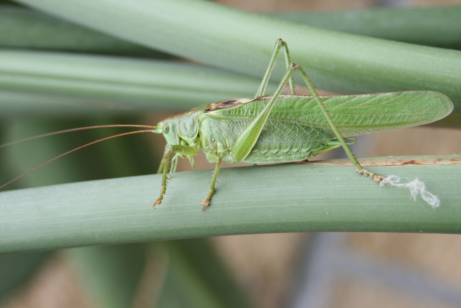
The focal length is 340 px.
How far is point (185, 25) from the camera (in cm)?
5.5
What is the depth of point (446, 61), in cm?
4.7
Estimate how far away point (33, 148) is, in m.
0.078
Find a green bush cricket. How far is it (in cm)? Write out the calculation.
Position in the image: (291, 124)
Endpoints: (166, 140), (450, 101)
Size in pixels = √((450 - 166)² + (140 - 101)²) = 287 px
Actual size ≈ 5.0 cm
Depth = focal length · actual size / size in pixels = 340 · 5.0 / 287 = 5.9 cm
